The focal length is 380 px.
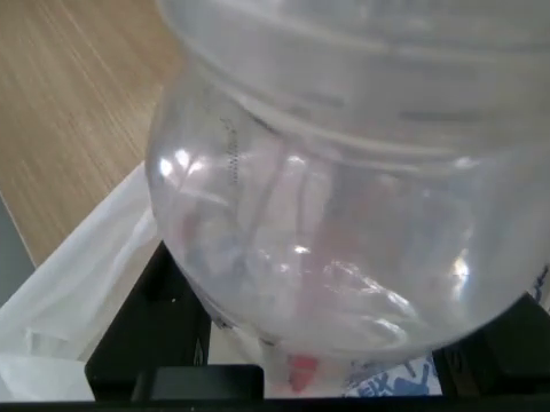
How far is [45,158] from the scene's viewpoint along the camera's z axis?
0.321 m

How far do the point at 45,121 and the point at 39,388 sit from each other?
10.25 inches

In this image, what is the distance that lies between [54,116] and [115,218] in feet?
0.720

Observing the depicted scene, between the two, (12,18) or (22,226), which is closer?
(22,226)

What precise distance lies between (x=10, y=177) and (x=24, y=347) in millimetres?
204

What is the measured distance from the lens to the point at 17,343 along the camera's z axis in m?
0.164

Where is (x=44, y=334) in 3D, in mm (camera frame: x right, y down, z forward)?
(-105, 59, 168)

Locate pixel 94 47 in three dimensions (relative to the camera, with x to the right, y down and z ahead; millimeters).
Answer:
(-184, -163, 378)

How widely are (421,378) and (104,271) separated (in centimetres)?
20.0

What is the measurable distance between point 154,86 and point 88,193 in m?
0.122

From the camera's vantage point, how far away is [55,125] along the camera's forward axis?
0.335 meters

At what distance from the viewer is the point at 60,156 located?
0.321 meters

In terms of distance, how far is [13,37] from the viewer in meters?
0.384

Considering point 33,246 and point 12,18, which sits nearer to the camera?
point 33,246

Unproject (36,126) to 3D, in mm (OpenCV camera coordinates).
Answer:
(-216, -72, 335)

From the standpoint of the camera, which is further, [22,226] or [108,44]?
[108,44]

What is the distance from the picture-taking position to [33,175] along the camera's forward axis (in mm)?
313

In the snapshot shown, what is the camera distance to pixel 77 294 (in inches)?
6.87

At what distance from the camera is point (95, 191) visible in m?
0.307

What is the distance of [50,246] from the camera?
0.940 ft

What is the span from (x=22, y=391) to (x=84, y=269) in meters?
0.056
